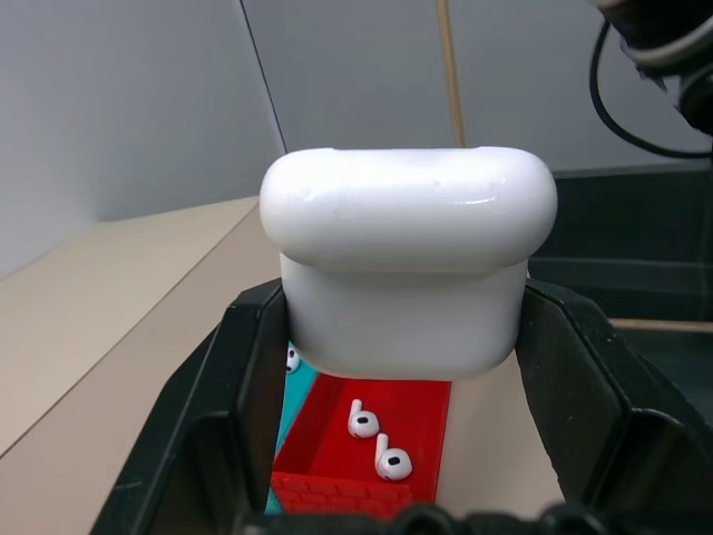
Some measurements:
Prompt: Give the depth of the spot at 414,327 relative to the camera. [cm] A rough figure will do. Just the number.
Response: 9

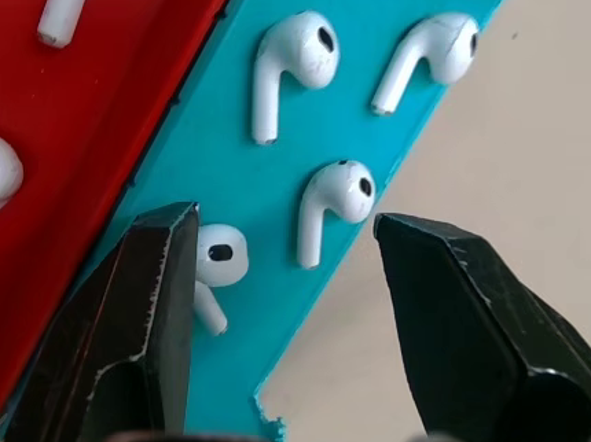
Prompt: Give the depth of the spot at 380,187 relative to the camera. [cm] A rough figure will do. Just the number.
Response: 14

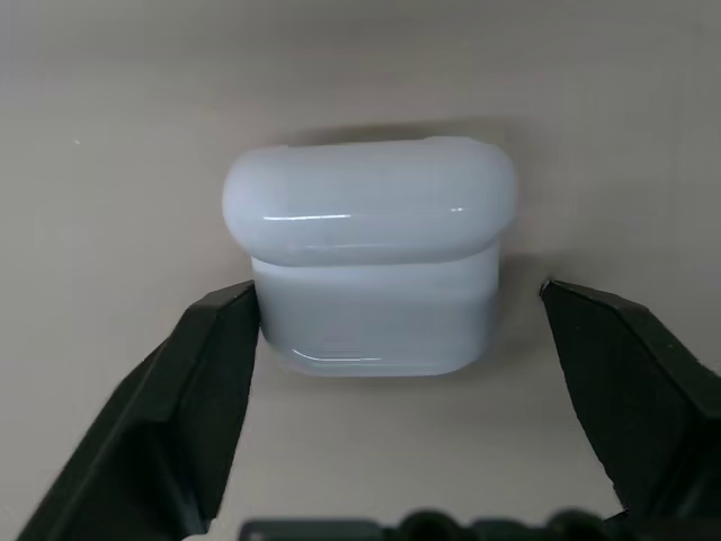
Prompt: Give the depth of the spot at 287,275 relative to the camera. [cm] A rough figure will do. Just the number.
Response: 9

